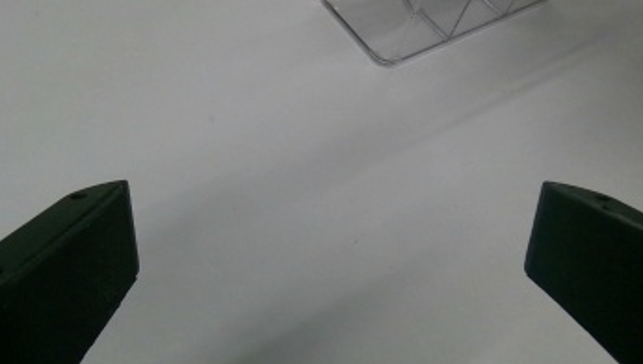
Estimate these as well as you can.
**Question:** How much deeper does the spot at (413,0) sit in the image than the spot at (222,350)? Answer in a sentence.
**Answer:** I'd say 0.05 metres.

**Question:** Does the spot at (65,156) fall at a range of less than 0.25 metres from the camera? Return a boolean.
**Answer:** True

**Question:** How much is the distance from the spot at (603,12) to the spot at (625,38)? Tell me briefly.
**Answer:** Roughly 0.02 metres.

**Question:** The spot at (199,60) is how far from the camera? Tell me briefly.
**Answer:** Looks like 0.19 metres.

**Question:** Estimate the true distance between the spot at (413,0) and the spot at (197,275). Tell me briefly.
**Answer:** Looks like 0.14 metres.

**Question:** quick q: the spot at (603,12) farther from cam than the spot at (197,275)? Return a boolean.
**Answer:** True

